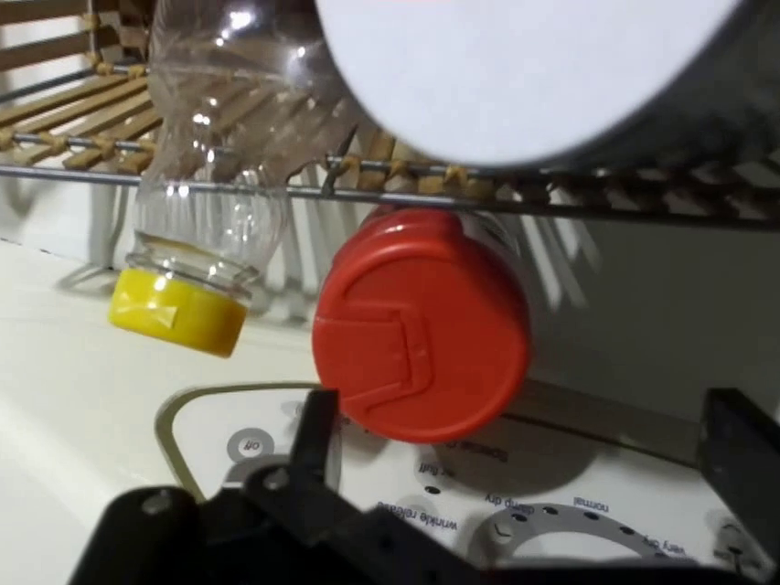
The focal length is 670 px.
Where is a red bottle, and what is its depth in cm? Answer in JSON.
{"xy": [423, 331], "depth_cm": 19.1}
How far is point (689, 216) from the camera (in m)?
0.202
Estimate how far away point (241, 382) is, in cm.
28.8
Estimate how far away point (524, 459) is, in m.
0.286
